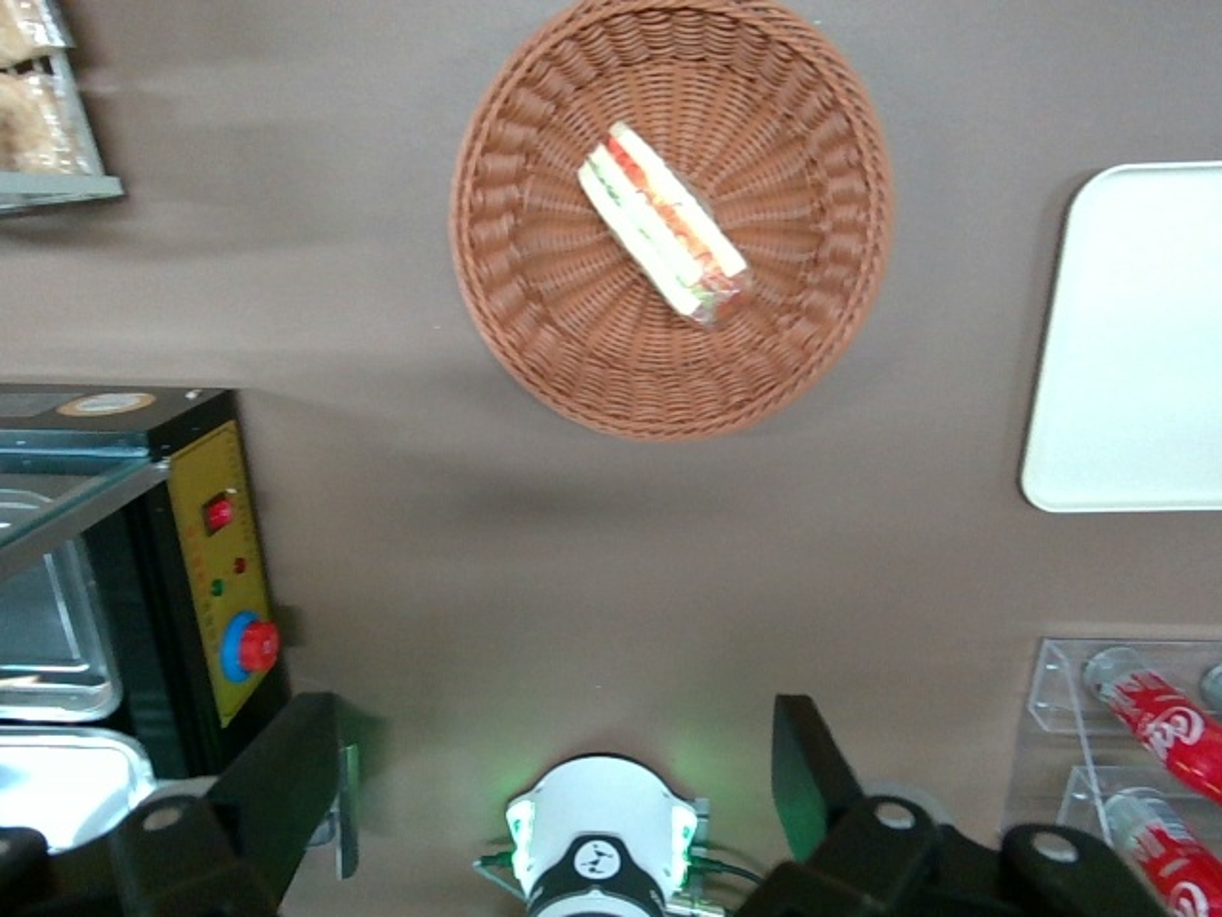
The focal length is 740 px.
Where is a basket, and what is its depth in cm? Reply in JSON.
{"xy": [554, 325], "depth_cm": 56.2}
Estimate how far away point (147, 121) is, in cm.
53.0
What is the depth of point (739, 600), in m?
0.656
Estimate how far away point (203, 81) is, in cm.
52.0
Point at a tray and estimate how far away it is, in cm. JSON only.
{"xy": [1137, 344], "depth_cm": 56.5}
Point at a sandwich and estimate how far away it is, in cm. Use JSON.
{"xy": [661, 222], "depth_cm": 45.5}
